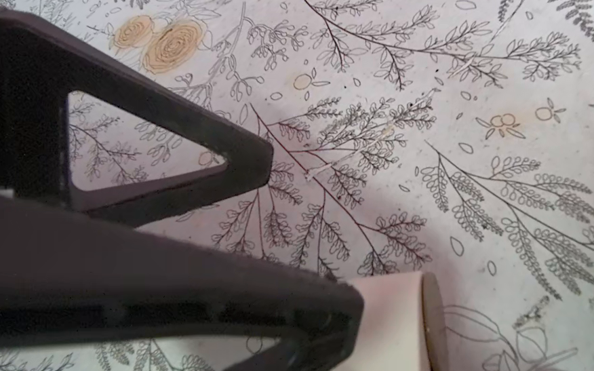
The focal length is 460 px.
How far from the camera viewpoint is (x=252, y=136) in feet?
0.505

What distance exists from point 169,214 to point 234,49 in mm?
118

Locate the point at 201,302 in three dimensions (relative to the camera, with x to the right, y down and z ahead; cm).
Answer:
(-1.4, 1.6, 7.4)

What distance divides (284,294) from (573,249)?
9.9 centimetres

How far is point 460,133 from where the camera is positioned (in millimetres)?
166

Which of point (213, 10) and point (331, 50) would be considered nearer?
point (331, 50)

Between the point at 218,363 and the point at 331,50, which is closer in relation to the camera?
the point at 218,363

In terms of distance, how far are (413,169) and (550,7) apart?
9.1 centimetres

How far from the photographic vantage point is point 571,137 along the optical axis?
145mm

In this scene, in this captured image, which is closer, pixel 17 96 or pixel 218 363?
pixel 17 96

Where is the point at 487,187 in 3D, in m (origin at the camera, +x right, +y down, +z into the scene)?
(0.067, 0.001, 0.151)

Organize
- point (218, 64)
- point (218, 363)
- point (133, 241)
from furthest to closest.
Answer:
1. point (218, 64)
2. point (218, 363)
3. point (133, 241)

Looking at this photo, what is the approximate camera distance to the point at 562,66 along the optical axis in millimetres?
160

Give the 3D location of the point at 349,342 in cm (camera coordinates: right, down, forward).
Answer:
(1.2, 3.0, 9.5)

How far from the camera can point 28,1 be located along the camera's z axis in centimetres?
38.0

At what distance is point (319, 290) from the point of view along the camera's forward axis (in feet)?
0.280

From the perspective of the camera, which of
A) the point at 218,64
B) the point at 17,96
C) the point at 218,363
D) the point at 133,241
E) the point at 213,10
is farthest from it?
the point at 213,10

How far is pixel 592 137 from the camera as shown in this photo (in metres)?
0.142

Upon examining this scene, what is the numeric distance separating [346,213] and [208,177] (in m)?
0.050

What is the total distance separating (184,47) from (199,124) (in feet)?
0.447

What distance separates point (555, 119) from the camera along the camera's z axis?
0.151m

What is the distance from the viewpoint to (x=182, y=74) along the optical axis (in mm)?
256

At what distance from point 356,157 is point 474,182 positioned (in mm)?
48
